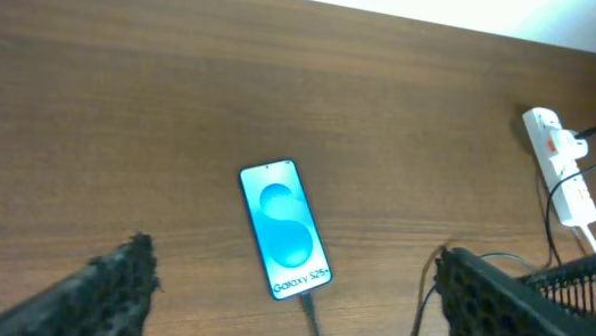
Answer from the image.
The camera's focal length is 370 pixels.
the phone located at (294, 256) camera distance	43.4 centimeters
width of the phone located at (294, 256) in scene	7.3 centimeters
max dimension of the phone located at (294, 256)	15.7 centimeters
